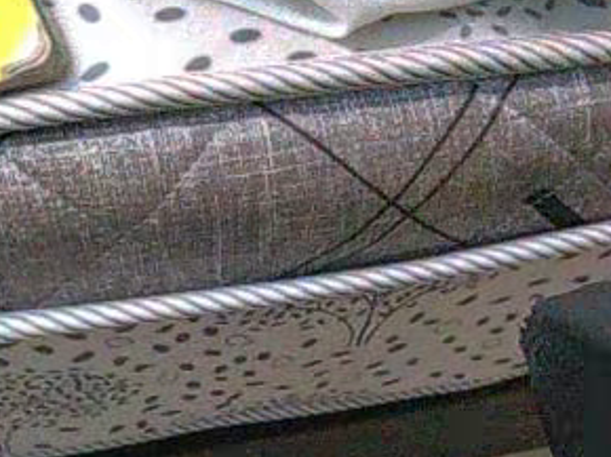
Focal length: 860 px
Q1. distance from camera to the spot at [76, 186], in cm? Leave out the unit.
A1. 22.3

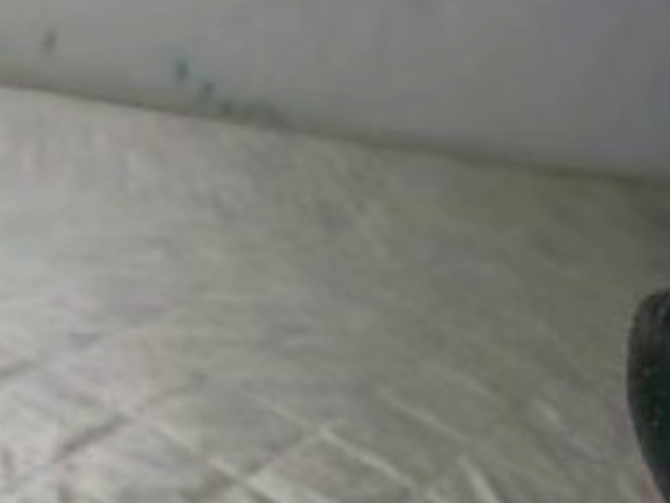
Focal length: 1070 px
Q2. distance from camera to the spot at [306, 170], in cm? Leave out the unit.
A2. 135.6

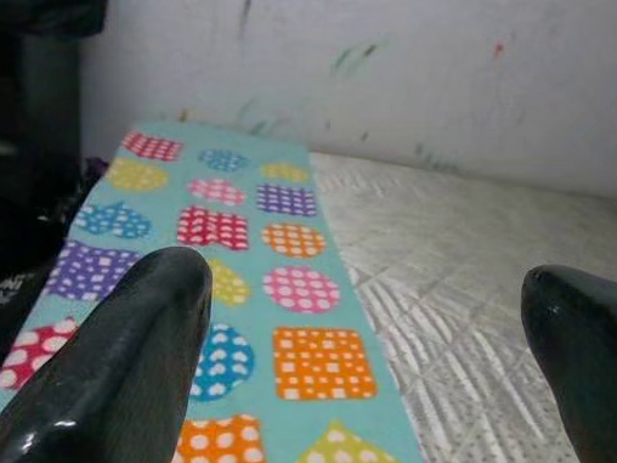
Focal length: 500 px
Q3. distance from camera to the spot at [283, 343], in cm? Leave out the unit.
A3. 68.8

